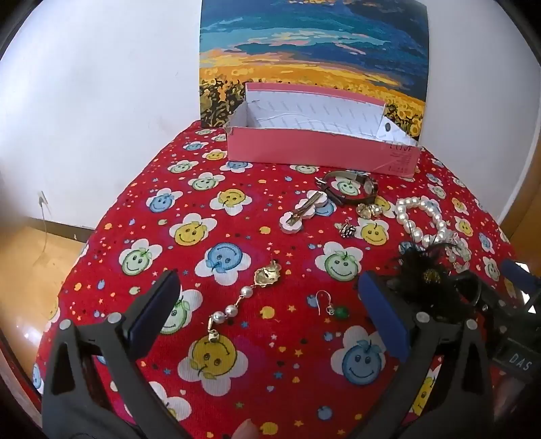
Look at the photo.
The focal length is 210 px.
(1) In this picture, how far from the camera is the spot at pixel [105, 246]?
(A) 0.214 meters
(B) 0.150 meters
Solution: B
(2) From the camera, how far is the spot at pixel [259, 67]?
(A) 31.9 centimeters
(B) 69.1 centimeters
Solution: A
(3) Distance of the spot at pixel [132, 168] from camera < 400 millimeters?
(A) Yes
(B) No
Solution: B
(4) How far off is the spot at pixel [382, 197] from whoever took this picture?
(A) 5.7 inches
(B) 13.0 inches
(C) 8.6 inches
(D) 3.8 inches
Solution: C
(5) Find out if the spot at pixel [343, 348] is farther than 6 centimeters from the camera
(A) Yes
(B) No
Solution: A
